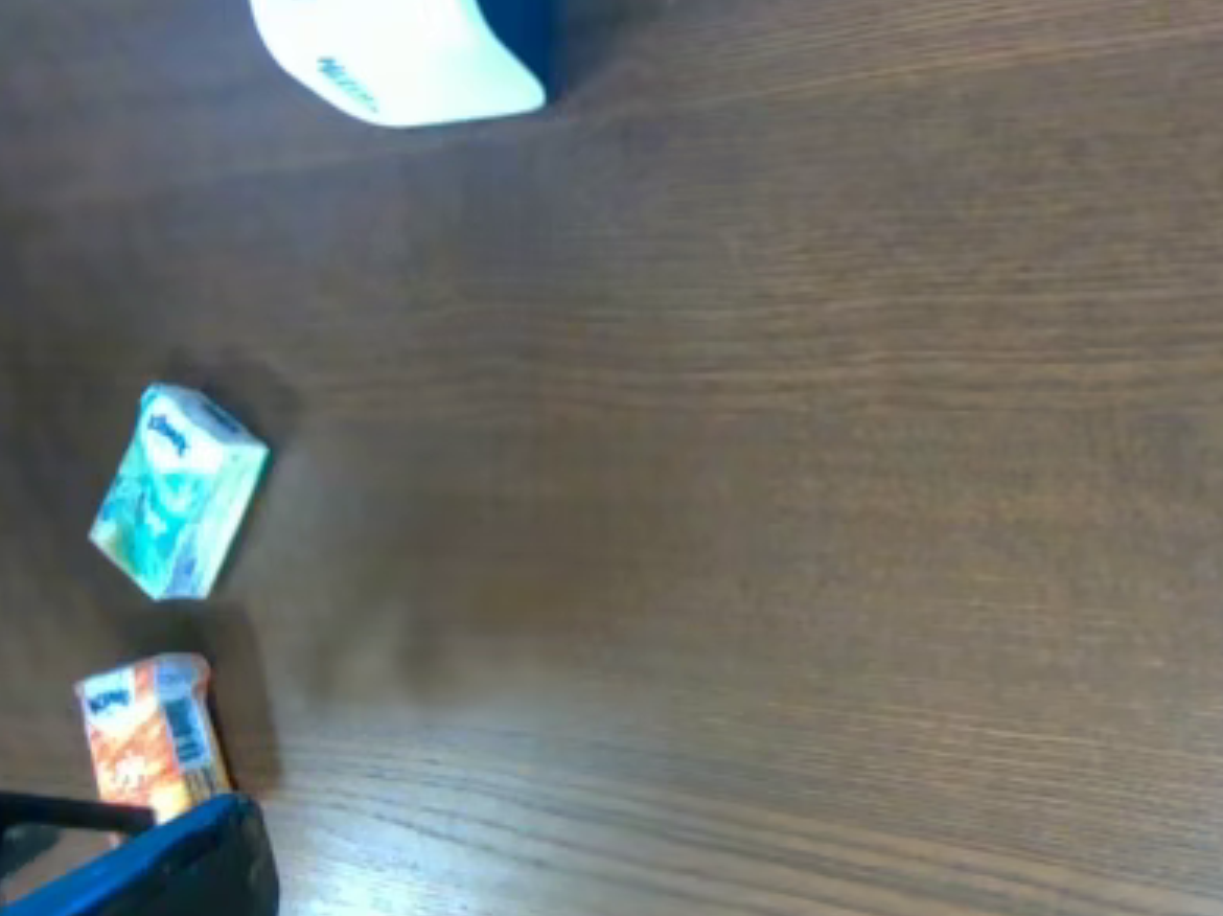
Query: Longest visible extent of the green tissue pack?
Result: I'd put the green tissue pack at 7.8cm.
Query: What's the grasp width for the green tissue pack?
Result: 5.2cm
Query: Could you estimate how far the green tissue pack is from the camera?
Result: Its depth is about 40.7cm.
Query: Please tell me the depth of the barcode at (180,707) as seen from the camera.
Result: Approximately 41.7cm.
